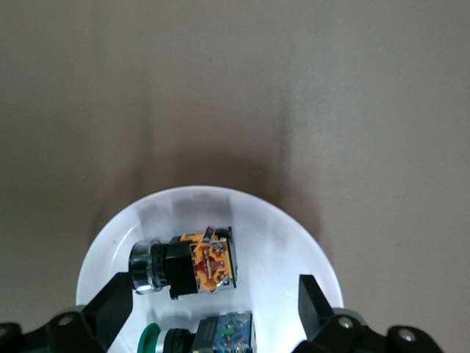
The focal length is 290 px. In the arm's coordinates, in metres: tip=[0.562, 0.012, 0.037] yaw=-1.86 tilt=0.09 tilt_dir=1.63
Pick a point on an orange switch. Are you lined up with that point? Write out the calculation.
Orange switch: at (187, 262)
Where the gripper would land: (220, 272)
Error right in the picture: about -0.021 m
Error up in the picture: about 0.006 m
Picture right, in the arm's axes = (cos(yaw), sin(yaw)) = (cos(-1.86), sin(-1.86)) = (-0.285, -0.958)
Picture up, in the arm's axes = (-sin(yaw), cos(yaw)) = (0.958, -0.285)
Move = error right * picture right + error up * picture up = -0.021 * (-0.285, -0.958) + 0.006 * (0.958, -0.285) = (0.012, 0.018) m
Goal = tip + move = (0.562, 0.012) + (0.012, 0.018) = (0.574, 0.030) m
Length of the move = sqrt(0.012^2 + 0.018^2) = 0.022 m
Lined up (within 0.02 m)? 0.022 >= 0.02, so no
